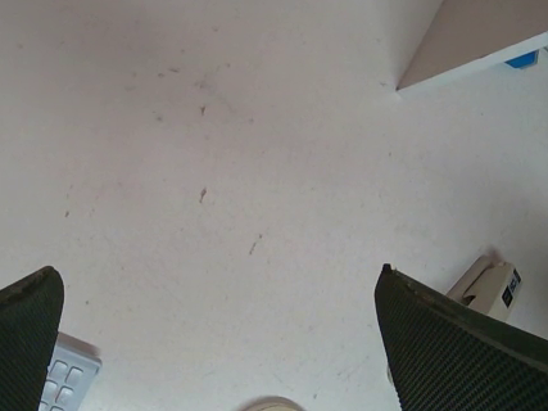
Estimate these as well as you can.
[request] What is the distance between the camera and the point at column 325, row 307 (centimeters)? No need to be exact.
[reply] 41 cm
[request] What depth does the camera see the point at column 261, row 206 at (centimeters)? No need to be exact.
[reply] 39 cm
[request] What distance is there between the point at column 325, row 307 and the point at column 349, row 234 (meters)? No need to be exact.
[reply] 0.06 m
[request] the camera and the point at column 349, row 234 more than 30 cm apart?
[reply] yep
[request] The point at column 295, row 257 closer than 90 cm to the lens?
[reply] yep
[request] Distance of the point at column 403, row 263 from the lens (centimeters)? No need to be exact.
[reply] 45 cm
